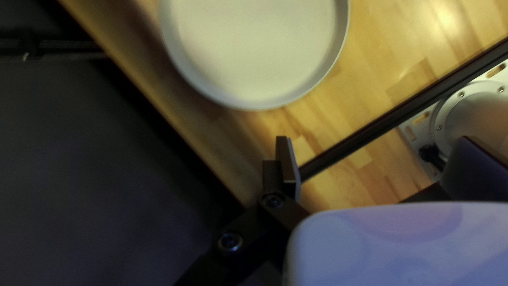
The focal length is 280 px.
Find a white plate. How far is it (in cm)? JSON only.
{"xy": [253, 49], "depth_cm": 36.9}
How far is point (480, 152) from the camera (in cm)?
12.8
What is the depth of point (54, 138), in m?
0.331
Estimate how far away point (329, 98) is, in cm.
39.4
